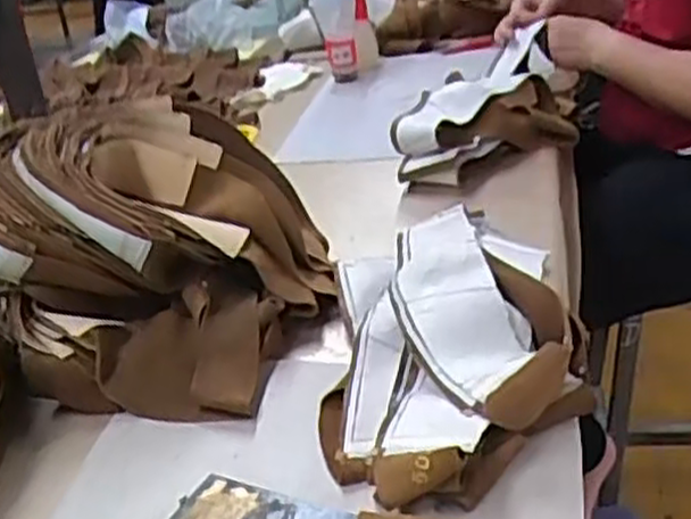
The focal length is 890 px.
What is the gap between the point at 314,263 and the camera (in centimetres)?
87.3

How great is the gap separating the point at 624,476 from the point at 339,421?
3.268 ft

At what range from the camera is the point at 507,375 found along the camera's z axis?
0.652 metres

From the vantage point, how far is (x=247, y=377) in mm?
746

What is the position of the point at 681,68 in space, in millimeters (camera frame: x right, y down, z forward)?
(442, -251, 1182)

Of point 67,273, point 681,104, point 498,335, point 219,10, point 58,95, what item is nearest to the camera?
point 498,335

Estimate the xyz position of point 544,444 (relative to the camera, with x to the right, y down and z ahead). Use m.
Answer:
(0.146, 0.135, 0.653)

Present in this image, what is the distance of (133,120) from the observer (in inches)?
35.16

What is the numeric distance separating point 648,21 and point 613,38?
0.053m

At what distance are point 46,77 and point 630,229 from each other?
1113mm

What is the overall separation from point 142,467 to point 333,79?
0.954m

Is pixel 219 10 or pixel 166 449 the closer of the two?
pixel 166 449

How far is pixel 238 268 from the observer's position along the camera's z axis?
804 millimetres

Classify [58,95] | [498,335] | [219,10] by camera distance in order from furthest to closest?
[219,10], [58,95], [498,335]

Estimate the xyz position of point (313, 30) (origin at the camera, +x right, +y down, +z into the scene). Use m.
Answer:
(-0.060, -0.421, 1.629)

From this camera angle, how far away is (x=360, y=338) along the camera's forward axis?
75.1 centimetres

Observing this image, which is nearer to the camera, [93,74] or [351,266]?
[351,266]

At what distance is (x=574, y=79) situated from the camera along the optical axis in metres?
1.300

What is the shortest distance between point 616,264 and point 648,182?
0.124m

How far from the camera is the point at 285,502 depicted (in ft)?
1.998

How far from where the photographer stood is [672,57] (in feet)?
3.880

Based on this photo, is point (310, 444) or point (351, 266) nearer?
point (310, 444)

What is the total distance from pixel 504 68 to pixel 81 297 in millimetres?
795
